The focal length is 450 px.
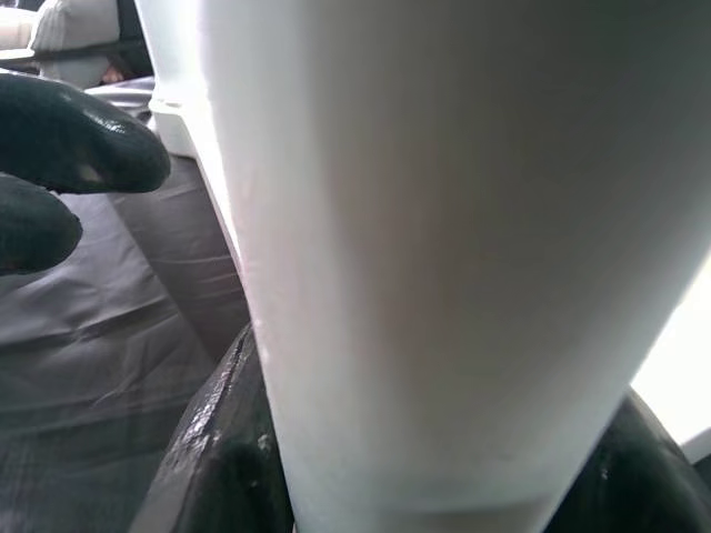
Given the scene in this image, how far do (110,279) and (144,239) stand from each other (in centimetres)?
3.4

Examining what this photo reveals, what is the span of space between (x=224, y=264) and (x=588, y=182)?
0.20 meters

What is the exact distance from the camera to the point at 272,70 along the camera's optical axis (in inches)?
1.70

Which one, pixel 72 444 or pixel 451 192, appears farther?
pixel 72 444

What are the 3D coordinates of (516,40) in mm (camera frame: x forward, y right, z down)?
(38, 14, -19)

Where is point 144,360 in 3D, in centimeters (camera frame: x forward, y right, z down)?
(17.1, -8.1, 3.7)

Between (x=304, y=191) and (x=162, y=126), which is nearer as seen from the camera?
(x=304, y=191)

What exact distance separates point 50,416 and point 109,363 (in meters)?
0.03

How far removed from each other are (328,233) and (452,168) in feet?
0.05

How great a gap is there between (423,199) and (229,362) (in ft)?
0.15

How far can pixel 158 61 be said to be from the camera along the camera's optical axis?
0.973ft

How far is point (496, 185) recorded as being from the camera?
0.04 meters

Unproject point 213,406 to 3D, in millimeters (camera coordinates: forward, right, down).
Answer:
(64, -20, 20)

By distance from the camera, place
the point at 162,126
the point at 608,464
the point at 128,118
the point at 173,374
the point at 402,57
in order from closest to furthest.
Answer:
the point at 402,57 < the point at 608,464 < the point at 128,118 < the point at 173,374 < the point at 162,126

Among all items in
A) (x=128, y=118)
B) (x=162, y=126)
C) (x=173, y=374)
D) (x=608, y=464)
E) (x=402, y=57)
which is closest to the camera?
(x=402, y=57)

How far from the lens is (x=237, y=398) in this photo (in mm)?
64

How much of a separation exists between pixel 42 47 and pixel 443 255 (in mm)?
1121

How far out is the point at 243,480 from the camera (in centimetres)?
5.9

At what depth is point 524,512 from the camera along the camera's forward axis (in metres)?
0.06

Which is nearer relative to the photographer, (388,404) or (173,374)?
(388,404)

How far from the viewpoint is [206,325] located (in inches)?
7.38

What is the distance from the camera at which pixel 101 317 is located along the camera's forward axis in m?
0.19

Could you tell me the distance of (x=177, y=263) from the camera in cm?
22.2
